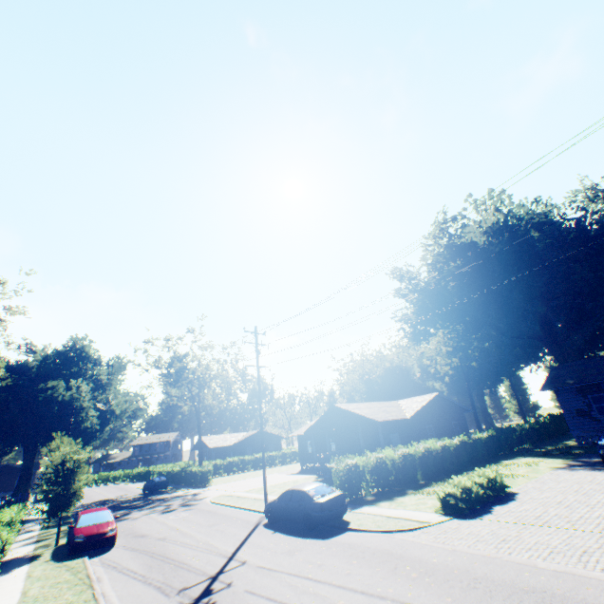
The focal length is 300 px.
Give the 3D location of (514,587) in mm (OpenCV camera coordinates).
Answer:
(5003, 6731, 7107)

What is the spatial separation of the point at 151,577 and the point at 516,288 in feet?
146

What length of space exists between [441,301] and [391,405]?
22.6 m

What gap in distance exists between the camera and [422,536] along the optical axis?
11108 millimetres

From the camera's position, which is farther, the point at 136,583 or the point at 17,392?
the point at 17,392

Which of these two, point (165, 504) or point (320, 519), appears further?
point (165, 504)

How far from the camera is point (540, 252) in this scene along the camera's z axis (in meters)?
38.5

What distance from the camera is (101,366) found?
2410 inches

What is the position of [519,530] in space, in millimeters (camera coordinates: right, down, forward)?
(7487, 7889, 10412)

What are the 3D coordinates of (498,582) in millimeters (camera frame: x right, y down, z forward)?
(4809, 6886, 7396)

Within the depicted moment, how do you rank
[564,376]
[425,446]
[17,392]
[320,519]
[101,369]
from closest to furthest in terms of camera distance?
[320,519]
[425,446]
[564,376]
[17,392]
[101,369]

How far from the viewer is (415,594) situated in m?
7.38

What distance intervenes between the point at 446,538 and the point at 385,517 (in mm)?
3884

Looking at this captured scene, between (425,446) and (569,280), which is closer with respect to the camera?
(425,446)

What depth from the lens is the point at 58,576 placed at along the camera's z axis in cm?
1163

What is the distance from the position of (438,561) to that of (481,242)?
4226cm

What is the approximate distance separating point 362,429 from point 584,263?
29311 mm

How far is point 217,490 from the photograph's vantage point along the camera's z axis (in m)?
31.4

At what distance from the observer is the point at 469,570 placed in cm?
817

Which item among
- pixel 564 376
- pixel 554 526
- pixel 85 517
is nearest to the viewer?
pixel 554 526

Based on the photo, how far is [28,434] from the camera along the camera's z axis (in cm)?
4650

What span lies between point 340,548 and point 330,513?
2.68m

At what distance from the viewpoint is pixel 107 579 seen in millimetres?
11027
